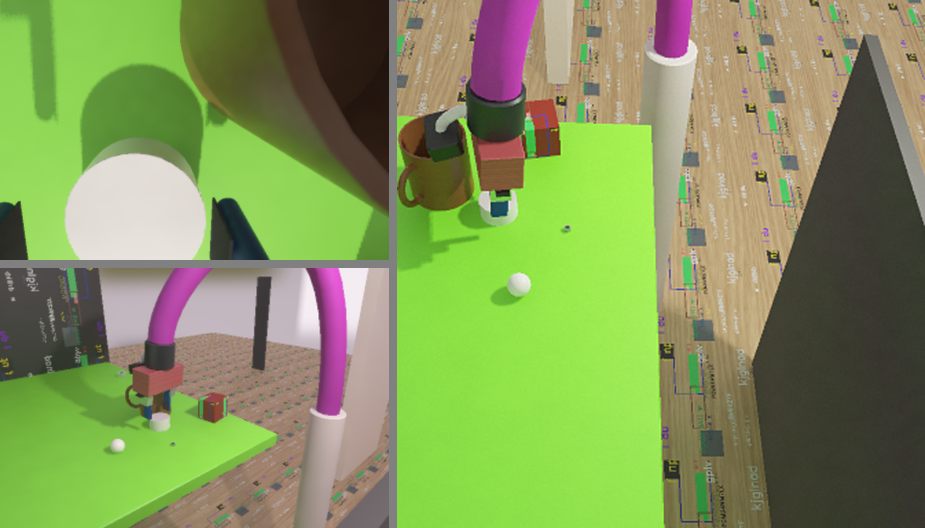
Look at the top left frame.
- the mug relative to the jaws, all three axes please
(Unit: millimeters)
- Shift 95 mm to the right, 61 mm up and 37 mm forward.
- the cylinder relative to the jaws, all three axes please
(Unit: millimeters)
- Shift 6 mm to the right, 0 mm up and 10 mm forward.
